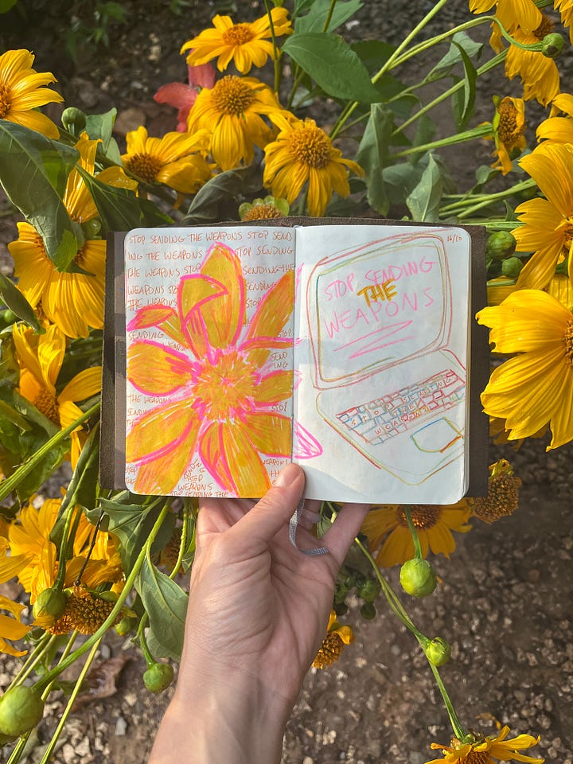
What's the end-to-end length of the sketchbook page @ column 381, row 364?
1. 23.9 centimeters 2. 14.0 centimeters
Answer: 2
What gripper opening do I need for the sketchbook page @ column 381, row 364?
1. 13.5 centimeters 2. 8.7 centimeters
Answer: 2
The open sketchbook @ column 297, row 360 length?
1. 41.0 centimeters 2. 59.7 centimeters 3. 28.1 centimeters 4. 19.2 centimeters
Answer: 4
need width of the flower center disc @ column 310, row 146
1. 2.7 centimeters 2. 3.8 centimeters
Answer: 1
What's the distance between the sketchbook page @ column 381, row 364 and the flower center disc @ column 310, row 146?
1. 14.0 centimeters 2. 3.0 centimeters 3. 6.5 centimeters
Answer: 1
